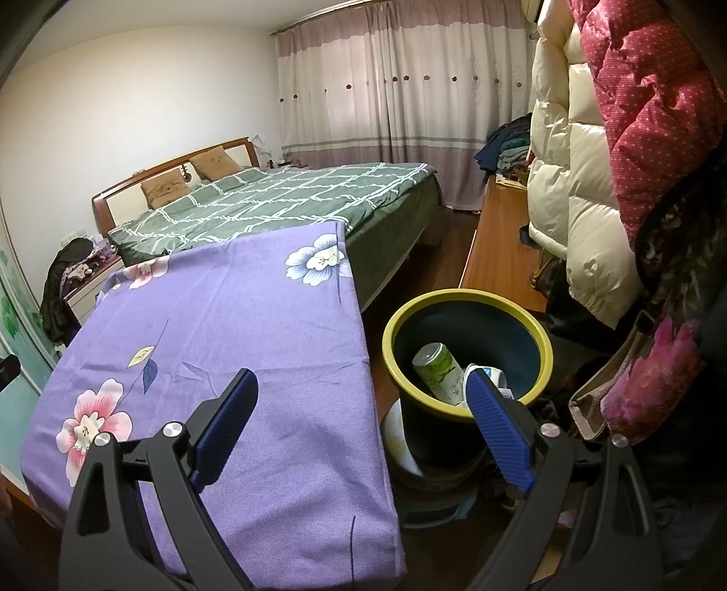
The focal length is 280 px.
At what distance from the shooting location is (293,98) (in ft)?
9.12

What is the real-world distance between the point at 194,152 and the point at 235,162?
0.47 meters

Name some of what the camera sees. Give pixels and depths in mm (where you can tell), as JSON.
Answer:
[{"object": "white wrapper", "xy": [496, 374]}, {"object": "purple flowered cloth", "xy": [236, 328], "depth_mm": 336}, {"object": "wooden desk", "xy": [495, 246], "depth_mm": 823}]

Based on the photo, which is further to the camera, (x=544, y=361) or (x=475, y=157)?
(x=475, y=157)

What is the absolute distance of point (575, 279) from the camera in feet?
0.83

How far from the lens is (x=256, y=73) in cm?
242.2

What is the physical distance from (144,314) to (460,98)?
2943 mm

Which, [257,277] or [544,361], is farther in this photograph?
[257,277]

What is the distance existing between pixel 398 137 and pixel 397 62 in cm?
88.3

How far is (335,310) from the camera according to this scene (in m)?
0.34

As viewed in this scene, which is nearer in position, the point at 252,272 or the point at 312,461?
the point at 312,461

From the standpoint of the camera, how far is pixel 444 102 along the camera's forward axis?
2185 mm

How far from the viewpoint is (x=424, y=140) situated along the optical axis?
250.9cm

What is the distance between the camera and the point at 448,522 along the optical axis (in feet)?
1.91

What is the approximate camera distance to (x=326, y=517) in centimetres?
14.8

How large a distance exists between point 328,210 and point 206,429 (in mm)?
1182

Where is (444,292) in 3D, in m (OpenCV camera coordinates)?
(0.133, -0.008, 0.429)

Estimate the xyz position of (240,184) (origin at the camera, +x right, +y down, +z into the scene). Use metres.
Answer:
(-1.114, -1.044, 2.262)
